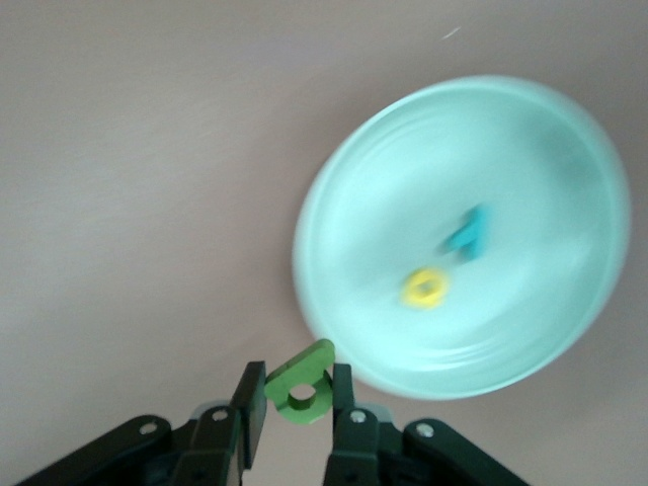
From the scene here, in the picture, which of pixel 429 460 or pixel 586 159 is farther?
pixel 586 159

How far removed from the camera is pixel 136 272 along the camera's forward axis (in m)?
0.254

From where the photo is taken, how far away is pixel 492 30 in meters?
0.226

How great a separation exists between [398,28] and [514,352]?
22.3 cm

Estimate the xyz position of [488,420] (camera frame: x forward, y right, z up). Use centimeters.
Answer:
(30.2, 12.6, -13.7)

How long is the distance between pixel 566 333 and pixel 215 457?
0.250 metres

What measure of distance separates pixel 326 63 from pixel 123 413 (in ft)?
0.912

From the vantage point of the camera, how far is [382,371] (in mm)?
263

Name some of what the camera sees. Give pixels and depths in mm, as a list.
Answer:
- green plate [527, 133]: 231 mm

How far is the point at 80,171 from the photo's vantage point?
0.772ft

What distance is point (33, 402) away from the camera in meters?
0.276

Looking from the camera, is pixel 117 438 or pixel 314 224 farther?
pixel 314 224

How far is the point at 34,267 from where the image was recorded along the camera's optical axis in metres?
0.250

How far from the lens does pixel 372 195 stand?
9.49 inches

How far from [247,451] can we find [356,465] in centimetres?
5.1

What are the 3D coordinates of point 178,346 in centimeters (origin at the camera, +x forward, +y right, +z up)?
(27.1, -10.3, -7.1)

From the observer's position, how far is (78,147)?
231 mm

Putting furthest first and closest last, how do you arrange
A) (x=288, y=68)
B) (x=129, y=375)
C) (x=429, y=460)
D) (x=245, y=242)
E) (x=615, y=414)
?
(x=615, y=414) → (x=129, y=375) → (x=245, y=242) → (x=288, y=68) → (x=429, y=460)
